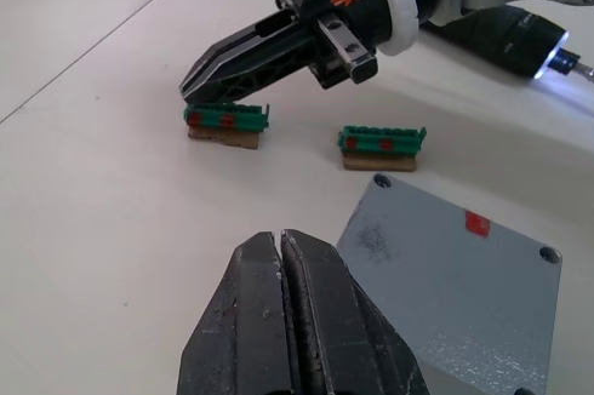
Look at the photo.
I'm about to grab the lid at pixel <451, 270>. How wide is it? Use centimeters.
Approx. 7.6cm
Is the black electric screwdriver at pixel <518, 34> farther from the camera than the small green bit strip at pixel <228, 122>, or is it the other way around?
The black electric screwdriver
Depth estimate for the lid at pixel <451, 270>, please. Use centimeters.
Approx. 17.1cm
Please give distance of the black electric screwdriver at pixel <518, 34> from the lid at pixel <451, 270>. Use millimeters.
Approx. 240mm
